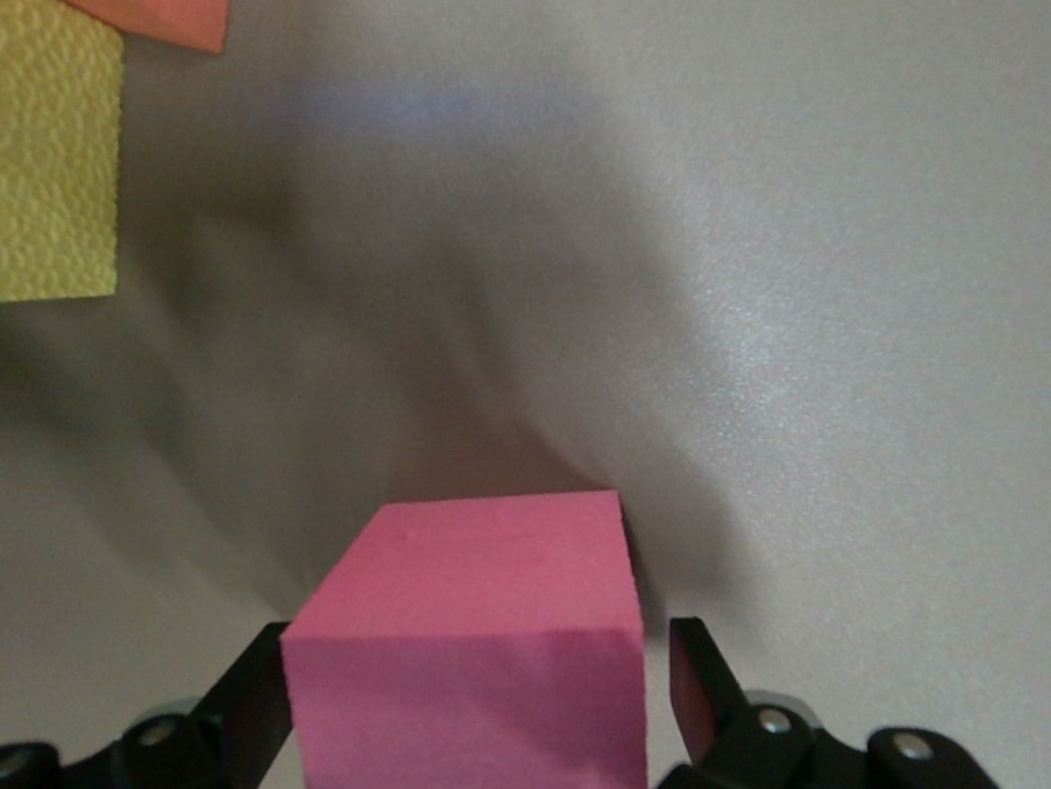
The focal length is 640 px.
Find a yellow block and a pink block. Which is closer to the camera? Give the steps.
Yellow block: pixel (59, 56), depth: about 12.9 cm
Pink block: pixel (465, 653), depth: about 9.8 cm
Comparison: 9.8 < 12.9
Closer to the camera: pink block
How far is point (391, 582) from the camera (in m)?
0.117
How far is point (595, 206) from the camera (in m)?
0.140
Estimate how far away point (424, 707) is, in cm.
10.0
